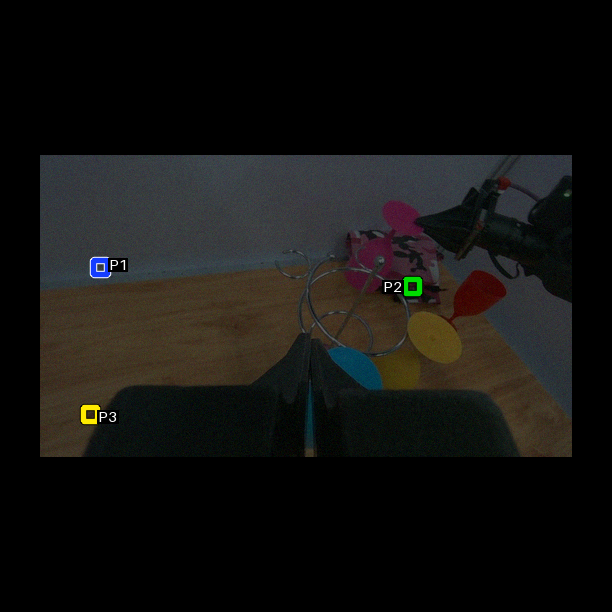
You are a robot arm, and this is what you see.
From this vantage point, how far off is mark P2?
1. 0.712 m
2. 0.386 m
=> 1.
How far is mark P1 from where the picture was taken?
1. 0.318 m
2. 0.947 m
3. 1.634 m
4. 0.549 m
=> 4.
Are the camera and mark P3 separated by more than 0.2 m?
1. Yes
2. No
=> 1.
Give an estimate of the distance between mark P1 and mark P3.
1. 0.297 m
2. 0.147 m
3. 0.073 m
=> 1.
